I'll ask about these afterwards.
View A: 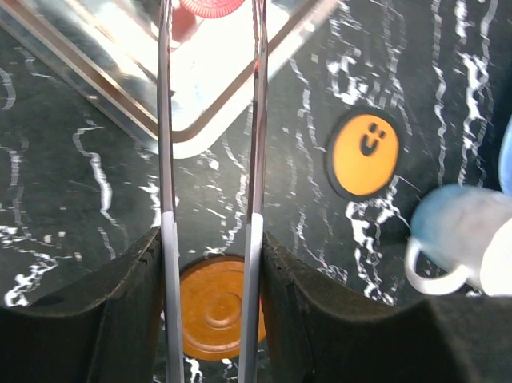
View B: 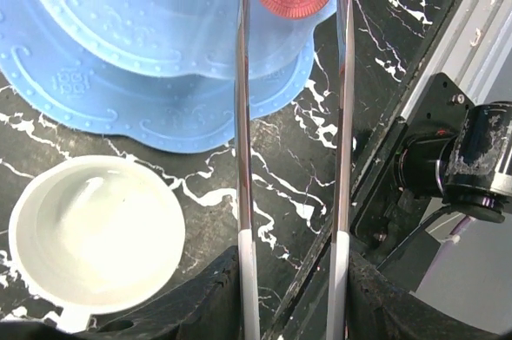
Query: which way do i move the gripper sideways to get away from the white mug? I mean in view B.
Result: Right.
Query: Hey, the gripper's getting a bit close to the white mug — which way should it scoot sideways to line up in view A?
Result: Right.
